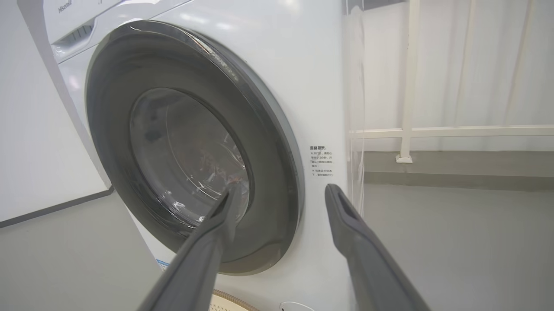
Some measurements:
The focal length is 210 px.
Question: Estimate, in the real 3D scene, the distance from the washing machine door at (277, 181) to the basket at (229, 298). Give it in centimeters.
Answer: I'd say 35 cm.

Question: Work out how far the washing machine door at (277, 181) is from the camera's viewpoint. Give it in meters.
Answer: 0.29 m.

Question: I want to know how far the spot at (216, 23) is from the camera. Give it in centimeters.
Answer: It's 27 cm away.

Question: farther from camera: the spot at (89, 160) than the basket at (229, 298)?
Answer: yes

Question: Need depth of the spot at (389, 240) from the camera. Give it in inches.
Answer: Roughly 28 in.

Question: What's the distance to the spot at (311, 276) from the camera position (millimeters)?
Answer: Approximately 388 mm.

